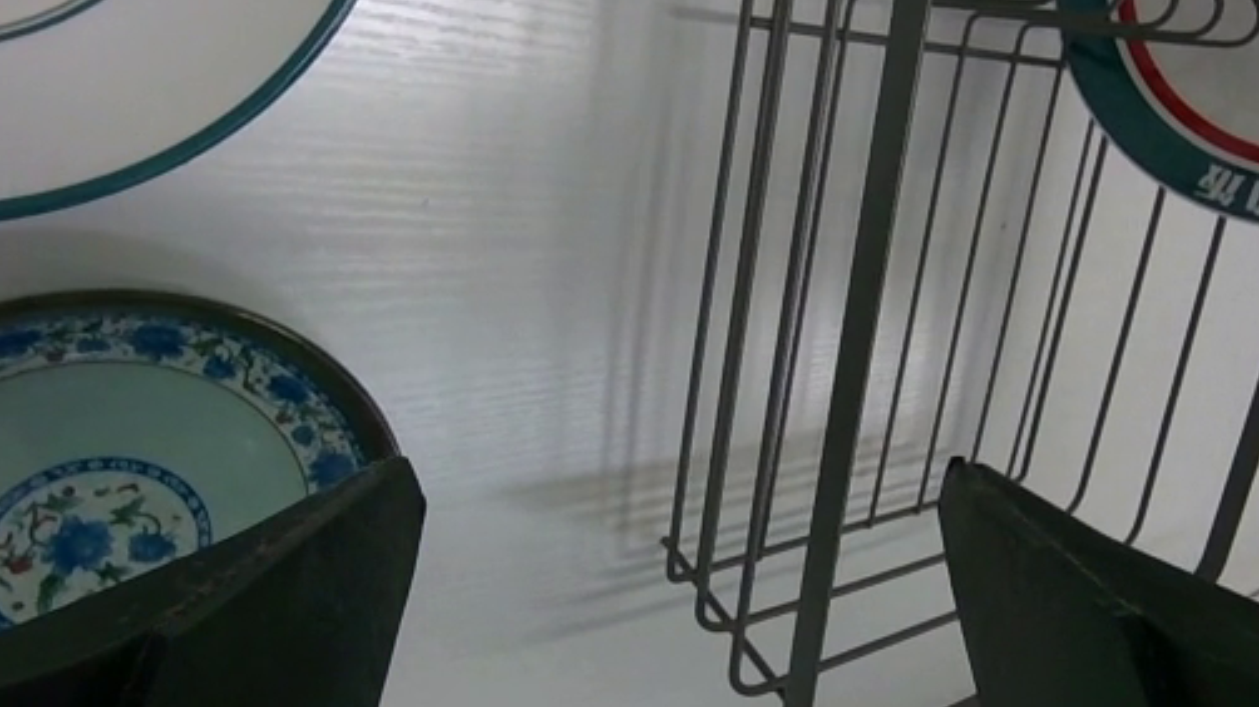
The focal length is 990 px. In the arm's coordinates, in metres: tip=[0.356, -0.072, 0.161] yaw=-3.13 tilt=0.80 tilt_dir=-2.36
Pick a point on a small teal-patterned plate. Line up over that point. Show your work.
Small teal-patterned plate: pixel (94, 432)
Where the gripper would land: (354, 273)
Gap right in the image ~ -0.067 m
Gap up in the image ~ -0.029 m
Image right, in the arm's axes = (cos(yaw), sin(yaw)) = (cos(-3.13), sin(-3.13)) = (-1.000, -0.012)
Image up, in the arm's axes = (-sin(yaw), cos(yaw)) = (0.012, -1.000)
Move = gap right * image right + gap up * image up = -0.067 * (-1.000, -0.012) + (-0.029) * (0.012, -1.000) = (0.067, 0.030) m
Target = tip + move = (0.356, -0.072) + (0.067, 0.030) = (0.423, -0.042) m
Length of the move = sqrt(0.067**2 + 0.030**2) = 0.073 m
Lined up before moving (within 0.02 m)? 0.073 >= 0.02, so no
